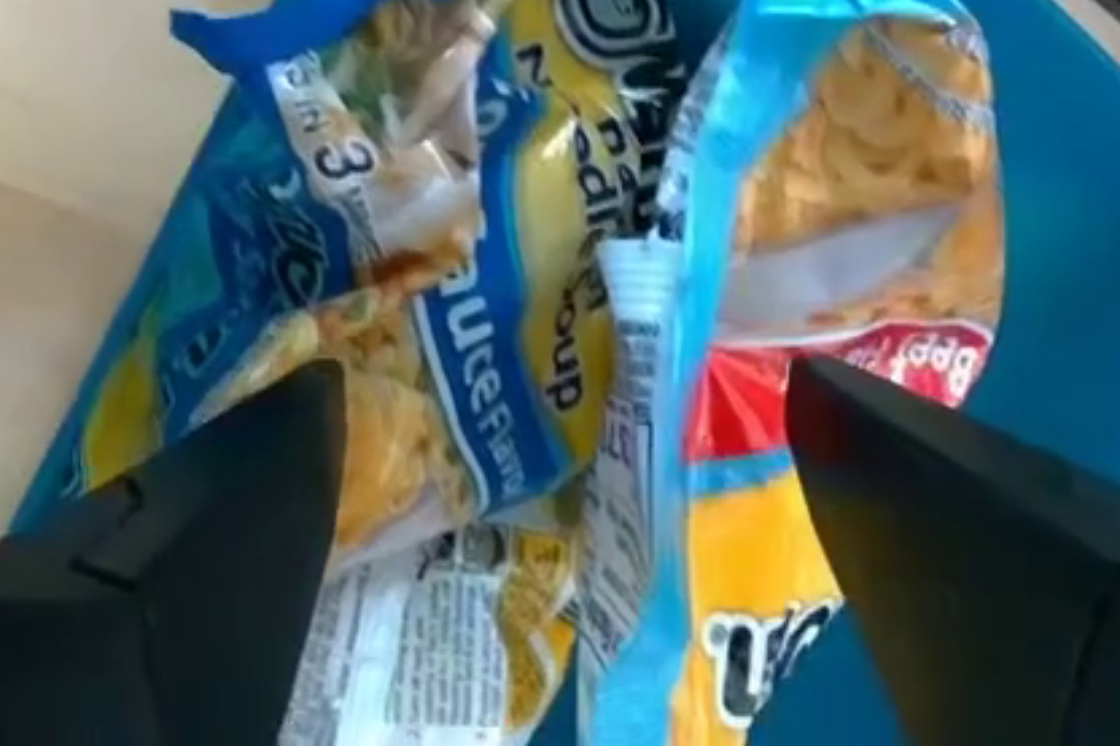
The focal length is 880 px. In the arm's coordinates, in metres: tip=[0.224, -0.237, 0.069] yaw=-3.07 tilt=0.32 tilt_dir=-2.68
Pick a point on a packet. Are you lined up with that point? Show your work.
Packet: at (835, 117)
Where the gripper would land: (591, 405)
Offset right in the image ~ 0.033 m
Offset up in the image ~ 0.035 m
Image right, in the arm's axes = (cos(yaw), sin(yaw)) = (cos(-3.07), sin(-3.07)) = (-0.997, -0.072)
Image up, in the arm's axes = (-sin(yaw), cos(yaw)) = (0.072, -0.997)
Move = offset right * image right + offset up * image up = 0.033 * (-0.997, -0.072) + 0.035 * (0.072, -0.997) = (-0.030, -0.037) m
Target = tip + move = (0.224, -0.237) + (-0.030, -0.037) = (0.194, -0.274) m
Length of the move = sqrt((-0.030)**2 + (-0.037)**2) = 0.048 m
Lined up (within 0.02 m)? 0.048 >= 0.02, so no
